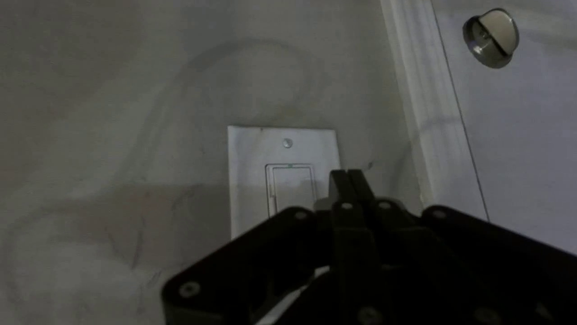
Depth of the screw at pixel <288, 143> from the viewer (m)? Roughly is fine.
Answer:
0.23 m
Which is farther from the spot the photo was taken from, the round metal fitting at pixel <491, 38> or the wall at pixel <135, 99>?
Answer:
the round metal fitting
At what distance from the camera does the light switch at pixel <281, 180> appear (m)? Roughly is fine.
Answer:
0.22 m
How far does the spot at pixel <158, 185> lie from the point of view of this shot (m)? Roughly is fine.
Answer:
0.20 m
